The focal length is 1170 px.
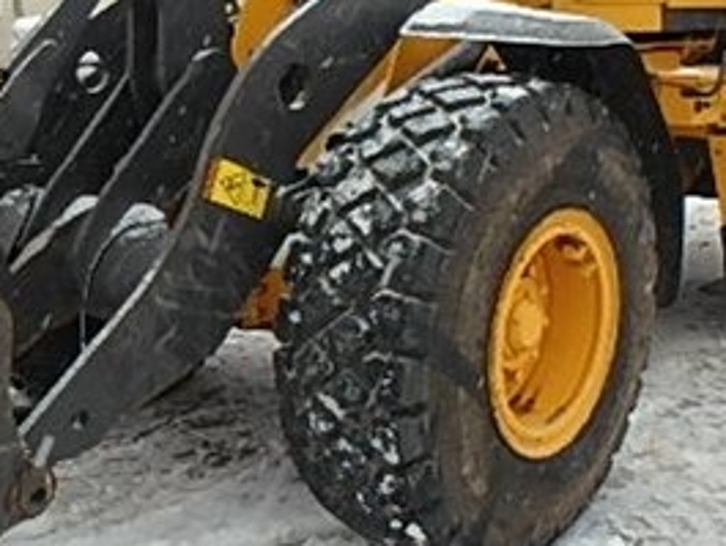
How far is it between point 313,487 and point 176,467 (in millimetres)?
890

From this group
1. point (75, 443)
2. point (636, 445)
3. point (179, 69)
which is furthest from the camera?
point (636, 445)

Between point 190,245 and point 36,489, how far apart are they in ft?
1.98

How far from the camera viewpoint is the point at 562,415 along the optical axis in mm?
3001

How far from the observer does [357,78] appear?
289 cm

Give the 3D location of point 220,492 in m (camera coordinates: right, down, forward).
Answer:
(-0.40, 0.61, 3.35)

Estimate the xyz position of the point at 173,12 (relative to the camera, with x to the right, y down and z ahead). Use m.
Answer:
(-0.48, -0.66, 2.92)

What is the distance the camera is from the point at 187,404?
394 centimetres

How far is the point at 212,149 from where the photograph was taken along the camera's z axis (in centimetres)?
260

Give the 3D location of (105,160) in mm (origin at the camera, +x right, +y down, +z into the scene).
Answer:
(-678, -295, 3064)

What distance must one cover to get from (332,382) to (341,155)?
19.8 inches

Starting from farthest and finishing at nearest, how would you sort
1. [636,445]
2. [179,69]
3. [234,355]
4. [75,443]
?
[234,355] > [636,445] > [179,69] > [75,443]

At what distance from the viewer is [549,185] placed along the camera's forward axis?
9.01 feet

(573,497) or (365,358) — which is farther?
(573,497)

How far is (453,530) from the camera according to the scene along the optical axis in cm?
265

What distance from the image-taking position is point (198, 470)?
3.48 metres

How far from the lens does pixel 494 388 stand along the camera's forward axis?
8.89 feet

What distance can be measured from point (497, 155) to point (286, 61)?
0.53 m

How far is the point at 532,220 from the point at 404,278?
1.36ft

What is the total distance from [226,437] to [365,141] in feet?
4.62

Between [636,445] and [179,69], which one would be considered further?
[636,445]

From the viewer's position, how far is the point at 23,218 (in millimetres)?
2941

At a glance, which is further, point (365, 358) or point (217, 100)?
point (217, 100)
